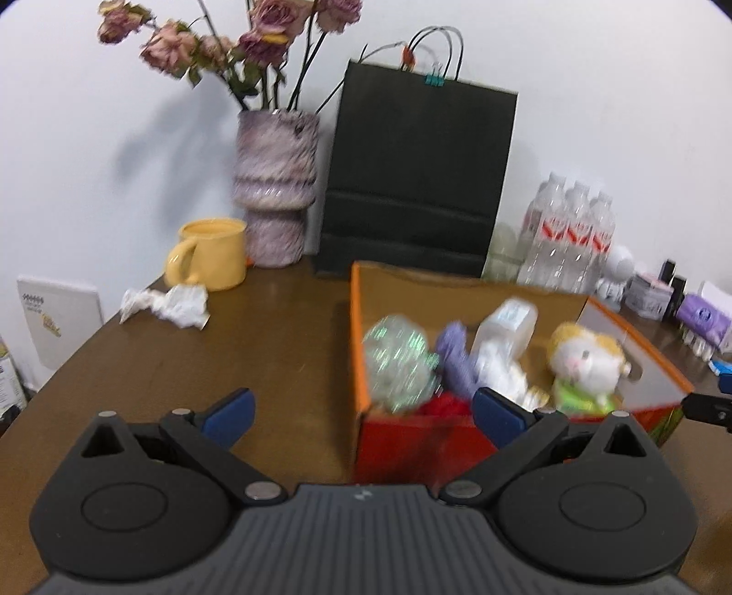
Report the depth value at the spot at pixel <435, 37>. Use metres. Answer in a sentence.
Seen from the camera, the spot at pixel <435, 37> lies at a depth of 0.442m.
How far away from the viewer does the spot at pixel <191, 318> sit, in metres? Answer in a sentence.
In camera coordinates, the spot at pixel <191, 318> has a depth of 0.333m.
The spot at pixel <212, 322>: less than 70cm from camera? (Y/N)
Y
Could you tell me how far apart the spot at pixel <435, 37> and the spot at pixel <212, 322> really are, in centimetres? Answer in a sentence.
As the crow flies, the spot at pixel <435, 37> to the spot at pixel <212, 322> is 56.7cm.
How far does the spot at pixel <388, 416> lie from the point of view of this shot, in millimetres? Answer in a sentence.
The camera is separated from the spot at pixel <388, 416> by 172mm.
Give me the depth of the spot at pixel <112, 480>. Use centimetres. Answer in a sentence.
From the lens, the spot at pixel <112, 480> is about 5.0cm away.
